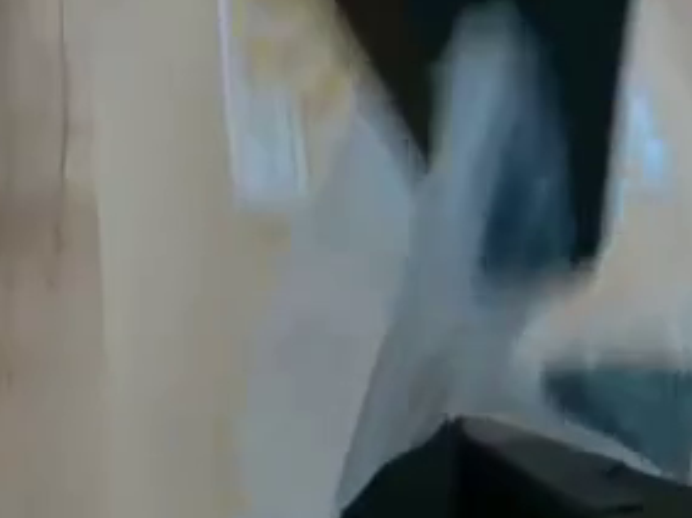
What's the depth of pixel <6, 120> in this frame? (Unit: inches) 11 inches
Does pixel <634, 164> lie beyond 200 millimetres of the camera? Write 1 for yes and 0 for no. 1
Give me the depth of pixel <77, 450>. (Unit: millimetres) 222 millimetres
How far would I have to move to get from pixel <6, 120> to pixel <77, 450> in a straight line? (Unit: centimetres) 12 centimetres
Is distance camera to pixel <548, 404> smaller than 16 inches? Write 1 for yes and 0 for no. 1
